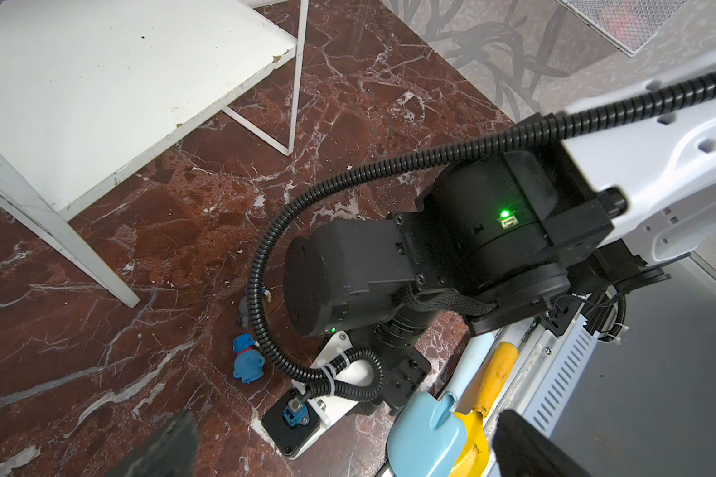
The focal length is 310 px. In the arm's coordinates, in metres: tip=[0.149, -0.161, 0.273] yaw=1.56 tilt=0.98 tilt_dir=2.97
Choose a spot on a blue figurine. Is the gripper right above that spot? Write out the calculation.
Blue figurine: at (249, 362)
Where the gripper would land: (285, 431)
Offset right in the picture ~ -0.044 m
Offset up in the picture ~ 0.061 m
Picture right, in the arm's axes = (cos(yaw), sin(yaw)) = (cos(1.56), sin(1.56)) = (0.011, 1.000)
Picture up, in the arm's axes = (-sin(yaw), cos(yaw)) = (-1.000, 0.011)
Move = offset right * picture right + offset up * picture up = -0.044 * (0.011, 1.000) + 0.061 * (-1.000, 0.011) = (-0.061, -0.043) m
Target = tip + move = (0.149, -0.161) + (-0.061, -0.043) = (0.088, -0.204) m
Distance to move = sqrt((-0.061)**2 + (-0.043)**2) = 0.075 m
Lined up (within 0.02 m)? 0.075 >= 0.02, so no
